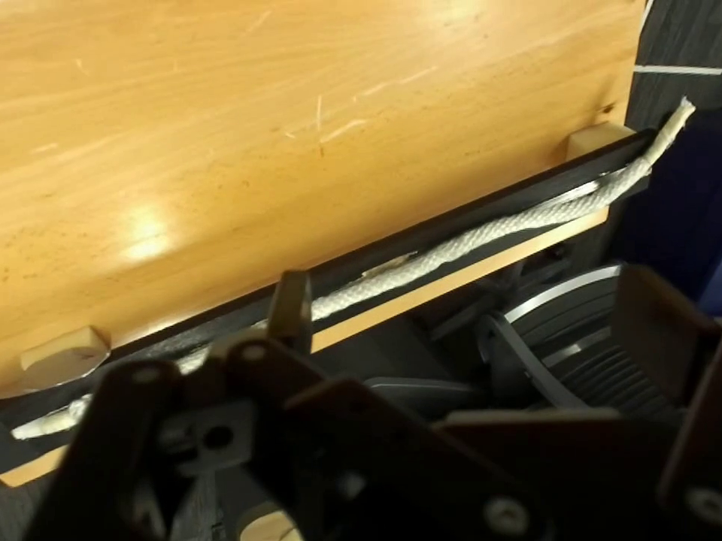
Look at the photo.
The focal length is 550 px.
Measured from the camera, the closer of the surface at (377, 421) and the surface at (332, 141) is the surface at (377, 421).
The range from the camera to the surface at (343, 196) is 19.5 in.
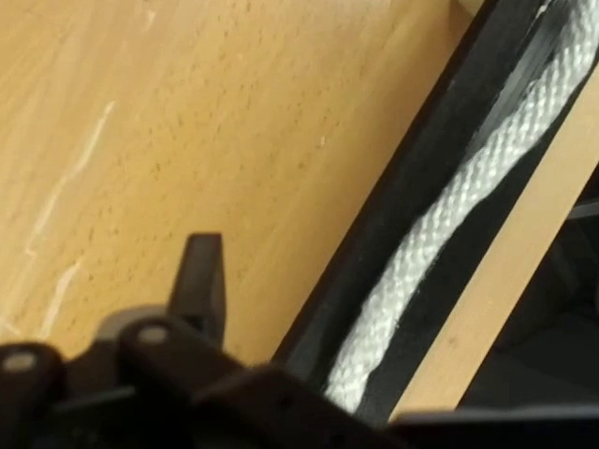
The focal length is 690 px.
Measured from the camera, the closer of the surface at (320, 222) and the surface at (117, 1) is the surface at (117, 1).
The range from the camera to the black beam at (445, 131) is 14.4 in.
